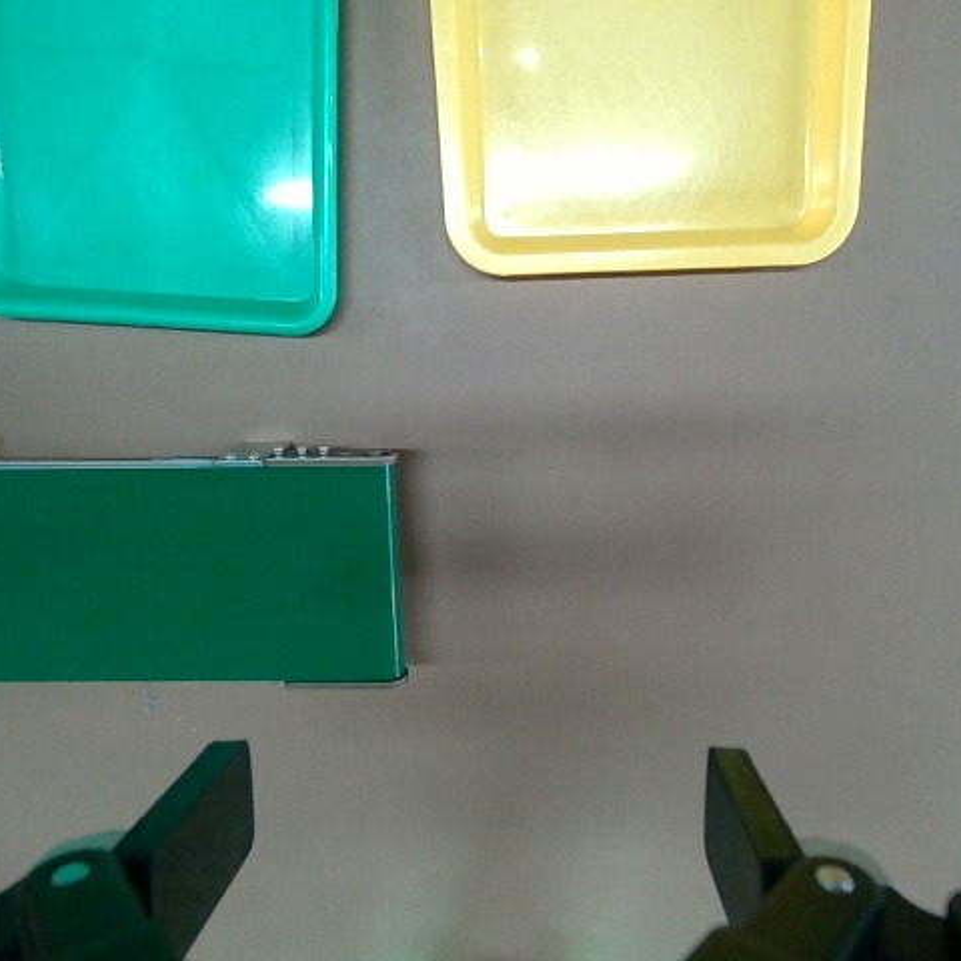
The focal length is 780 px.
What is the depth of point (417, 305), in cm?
53.1
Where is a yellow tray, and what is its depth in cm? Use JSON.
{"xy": [623, 135], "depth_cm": 50.5}
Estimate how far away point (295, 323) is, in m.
0.511
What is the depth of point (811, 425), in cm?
55.3
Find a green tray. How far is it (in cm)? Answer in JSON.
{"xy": [139, 149], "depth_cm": 50.5}
